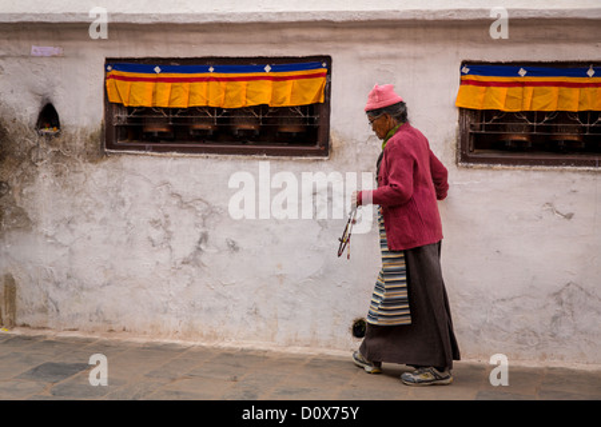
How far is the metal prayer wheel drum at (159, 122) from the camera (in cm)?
577.0
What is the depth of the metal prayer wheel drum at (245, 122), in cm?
559.4
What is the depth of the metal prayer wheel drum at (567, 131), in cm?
508.2
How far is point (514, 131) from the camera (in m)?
5.152
